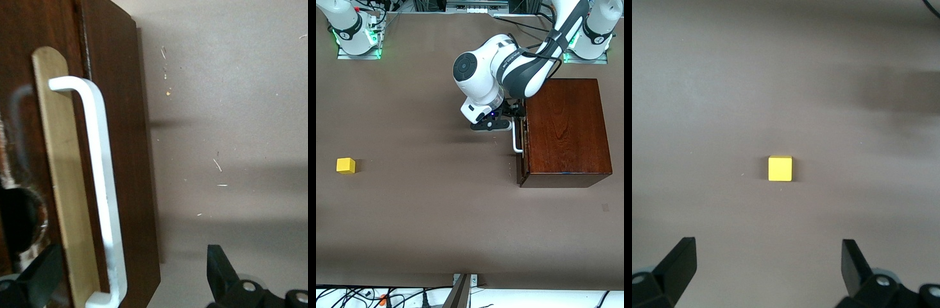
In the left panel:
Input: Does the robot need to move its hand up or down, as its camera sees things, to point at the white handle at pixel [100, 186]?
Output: Up.
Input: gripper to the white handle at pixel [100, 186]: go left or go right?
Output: Left.
